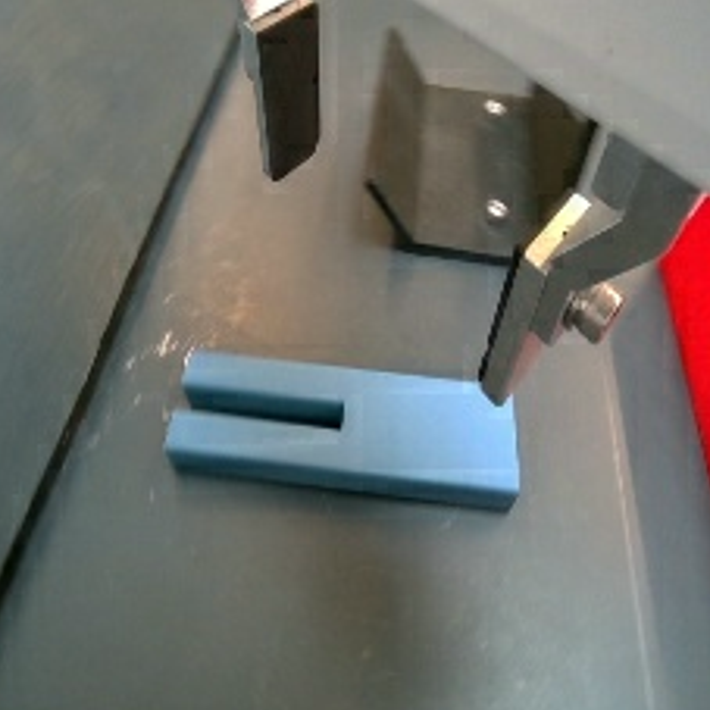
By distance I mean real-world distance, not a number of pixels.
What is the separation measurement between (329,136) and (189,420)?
183 millimetres

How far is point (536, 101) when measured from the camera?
1.024 ft

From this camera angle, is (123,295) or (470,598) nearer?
(470,598)

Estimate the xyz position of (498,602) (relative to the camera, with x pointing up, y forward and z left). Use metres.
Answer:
(-0.074, 0.196, -0.057)

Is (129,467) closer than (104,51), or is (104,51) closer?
(129,467)

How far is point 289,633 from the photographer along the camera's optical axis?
0.19 metres

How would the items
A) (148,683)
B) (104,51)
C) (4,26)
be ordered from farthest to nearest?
(104,51)
(4,26)
(148,683)

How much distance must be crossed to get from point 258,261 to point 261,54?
0.15 metres

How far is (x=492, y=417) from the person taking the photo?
0.708 feet

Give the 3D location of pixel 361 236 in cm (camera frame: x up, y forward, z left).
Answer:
(5.2, 28.6, -0.4)

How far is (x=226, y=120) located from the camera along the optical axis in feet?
1.10

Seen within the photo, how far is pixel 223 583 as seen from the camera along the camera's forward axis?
0.20 m

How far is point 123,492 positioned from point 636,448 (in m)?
0.23

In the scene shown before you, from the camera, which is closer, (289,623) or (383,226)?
(289,623)

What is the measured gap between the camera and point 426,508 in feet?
0.70

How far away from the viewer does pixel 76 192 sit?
24.7 cm

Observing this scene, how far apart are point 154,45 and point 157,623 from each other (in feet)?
0.86

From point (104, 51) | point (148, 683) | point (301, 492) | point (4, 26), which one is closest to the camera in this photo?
point (148, 683)

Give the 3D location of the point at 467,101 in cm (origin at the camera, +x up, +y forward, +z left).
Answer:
(13.0, 33.3, -7.7)

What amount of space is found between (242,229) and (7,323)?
0.404 feet

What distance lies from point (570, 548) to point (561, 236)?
0.463 ft

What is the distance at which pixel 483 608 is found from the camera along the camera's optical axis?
19.5 centimetres

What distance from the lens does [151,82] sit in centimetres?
29.9
